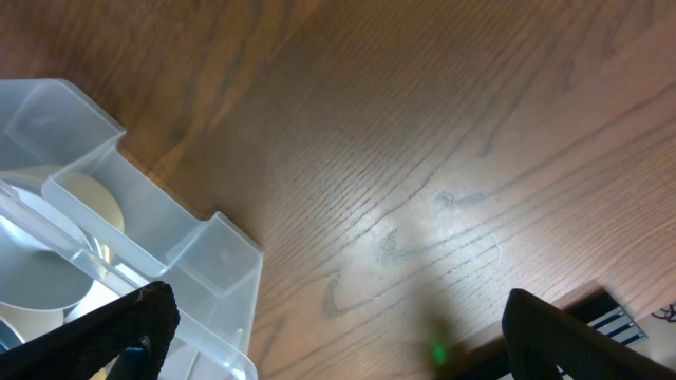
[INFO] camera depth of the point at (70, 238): 7 in
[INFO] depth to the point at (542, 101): 11 in
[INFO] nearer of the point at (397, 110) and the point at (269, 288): the point at (397, 110)
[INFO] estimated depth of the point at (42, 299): 11 in
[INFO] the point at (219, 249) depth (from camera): 13 in
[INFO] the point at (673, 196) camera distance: 12 in
